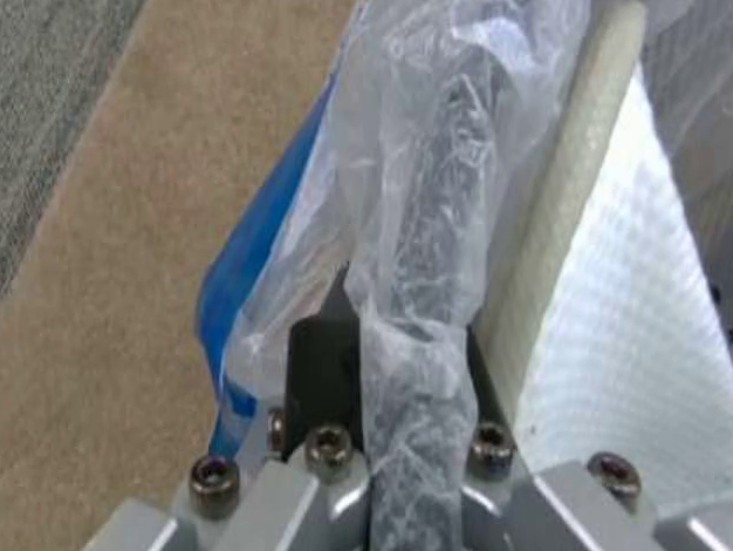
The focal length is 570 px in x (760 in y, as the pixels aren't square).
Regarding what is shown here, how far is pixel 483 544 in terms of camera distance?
3.73 inches

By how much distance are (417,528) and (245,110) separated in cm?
43.8

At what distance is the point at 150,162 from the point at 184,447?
18.6 cm

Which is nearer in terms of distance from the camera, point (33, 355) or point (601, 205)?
point (601, 205)

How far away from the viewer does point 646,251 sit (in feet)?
0.402

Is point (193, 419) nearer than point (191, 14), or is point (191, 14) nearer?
point (193, 419)

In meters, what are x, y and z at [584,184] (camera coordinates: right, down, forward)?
(0.041, -0.013, 0.112)

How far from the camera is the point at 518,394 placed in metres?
0.117

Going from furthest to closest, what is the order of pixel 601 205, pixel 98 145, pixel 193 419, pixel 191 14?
pixel 191 14 → pixel 98 145 → pixel 193 419 → pixel 601 205

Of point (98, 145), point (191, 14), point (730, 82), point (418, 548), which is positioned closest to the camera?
point (418, 548)

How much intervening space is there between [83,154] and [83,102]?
1.80 inches

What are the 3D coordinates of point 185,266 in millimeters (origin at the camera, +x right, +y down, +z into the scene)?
(-138, -5, 432)

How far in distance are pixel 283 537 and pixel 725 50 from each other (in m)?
0.165

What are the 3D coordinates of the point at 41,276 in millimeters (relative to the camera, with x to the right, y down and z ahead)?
(-244, 0, 414)

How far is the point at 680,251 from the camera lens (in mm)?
126

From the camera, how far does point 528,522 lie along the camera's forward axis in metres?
0.087

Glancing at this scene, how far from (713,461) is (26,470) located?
1.259ft

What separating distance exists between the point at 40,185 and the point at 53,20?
0.141 metres

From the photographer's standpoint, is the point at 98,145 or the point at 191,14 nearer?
the point at 98,145

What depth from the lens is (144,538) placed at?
7.5 cm

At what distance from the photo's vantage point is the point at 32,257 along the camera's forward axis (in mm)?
419

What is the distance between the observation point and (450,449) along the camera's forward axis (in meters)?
0.096

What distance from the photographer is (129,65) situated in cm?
49.8
